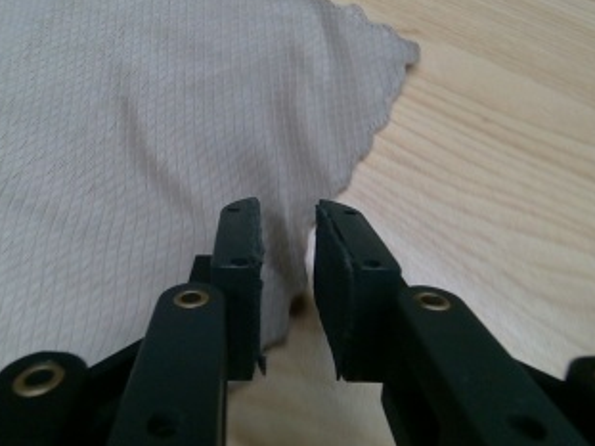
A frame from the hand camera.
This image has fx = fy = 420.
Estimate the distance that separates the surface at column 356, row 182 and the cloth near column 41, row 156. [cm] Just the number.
9.9

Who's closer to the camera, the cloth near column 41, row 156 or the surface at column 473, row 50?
cloth near column 41, row 156

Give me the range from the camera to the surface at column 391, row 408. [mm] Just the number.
74

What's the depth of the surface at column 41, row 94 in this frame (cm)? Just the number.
12.9

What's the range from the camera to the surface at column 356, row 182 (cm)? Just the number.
13.2

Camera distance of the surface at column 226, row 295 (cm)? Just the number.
7.4

